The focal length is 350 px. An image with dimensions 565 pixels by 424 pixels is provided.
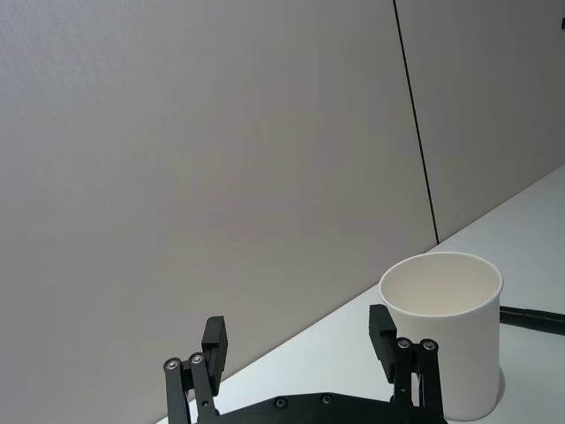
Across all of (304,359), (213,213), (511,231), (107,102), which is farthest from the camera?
(511,231)

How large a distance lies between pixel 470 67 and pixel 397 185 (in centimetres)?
22.4

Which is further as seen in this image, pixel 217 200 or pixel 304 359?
pixel 304 359

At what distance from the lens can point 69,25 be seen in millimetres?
287

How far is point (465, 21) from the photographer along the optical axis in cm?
50.4

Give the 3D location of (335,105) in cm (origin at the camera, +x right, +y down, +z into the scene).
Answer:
(6.2, -12.2, 41.9)

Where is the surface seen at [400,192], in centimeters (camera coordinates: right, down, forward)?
(16.3, -2.0, 48.7)

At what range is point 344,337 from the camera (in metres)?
0.410

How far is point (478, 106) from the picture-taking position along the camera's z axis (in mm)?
544

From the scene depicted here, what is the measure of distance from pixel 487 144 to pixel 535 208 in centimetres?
13.1

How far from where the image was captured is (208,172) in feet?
1.180

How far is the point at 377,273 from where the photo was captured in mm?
490

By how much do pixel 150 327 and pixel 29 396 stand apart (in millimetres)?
112

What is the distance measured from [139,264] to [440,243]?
432 millimetres

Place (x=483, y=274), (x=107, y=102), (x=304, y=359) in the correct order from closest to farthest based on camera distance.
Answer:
(x=483, y=274)
(x=107, y=102)
(x=304, y=359)

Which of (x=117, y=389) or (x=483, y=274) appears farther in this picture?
(x=117, y=389)

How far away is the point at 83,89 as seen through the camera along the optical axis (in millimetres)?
298

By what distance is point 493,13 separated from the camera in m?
0.530

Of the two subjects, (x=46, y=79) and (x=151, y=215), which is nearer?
(x=46, y=79)

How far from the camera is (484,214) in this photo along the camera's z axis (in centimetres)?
58.9

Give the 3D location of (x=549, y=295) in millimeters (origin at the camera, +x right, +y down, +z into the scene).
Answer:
(290, 97, 376)

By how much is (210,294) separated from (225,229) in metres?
0.074
